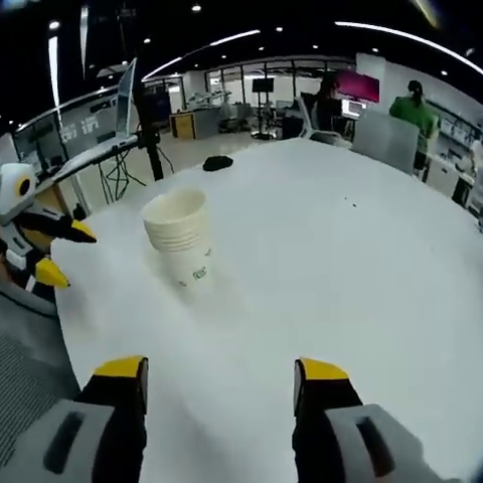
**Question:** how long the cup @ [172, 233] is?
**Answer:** 125 millimetres

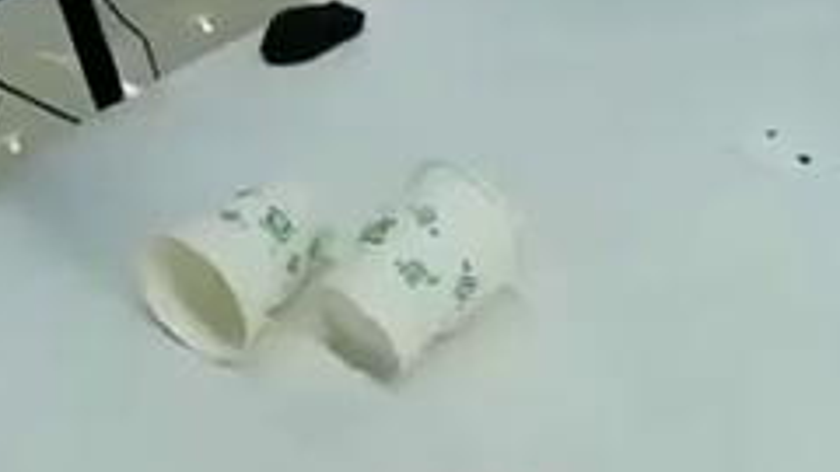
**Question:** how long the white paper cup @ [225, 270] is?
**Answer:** 101 millimetres

